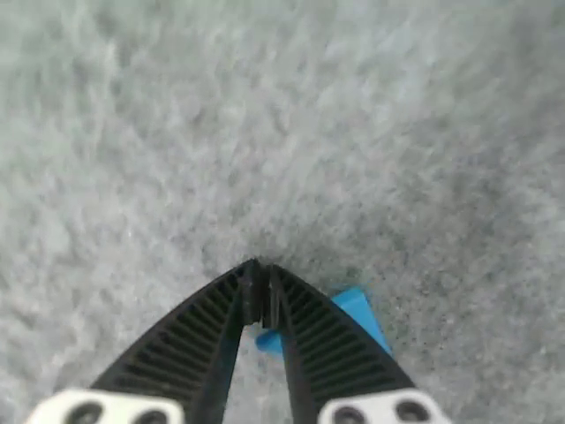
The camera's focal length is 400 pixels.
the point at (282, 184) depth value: 12.3 cm
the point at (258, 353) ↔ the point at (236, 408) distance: 2.2 cm
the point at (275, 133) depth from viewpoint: 11.9 cm
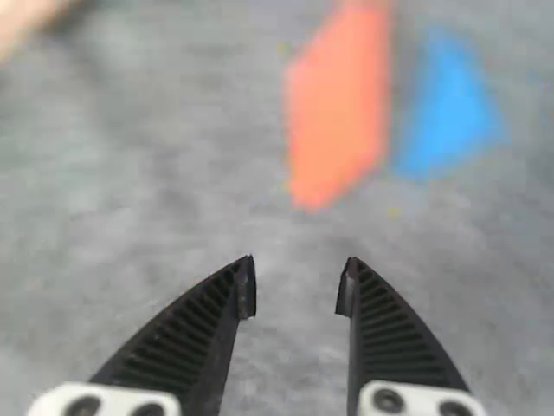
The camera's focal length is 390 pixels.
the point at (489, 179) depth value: 15.0 cm
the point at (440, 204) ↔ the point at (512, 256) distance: 4.2 cm
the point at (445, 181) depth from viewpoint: 15.1 cm
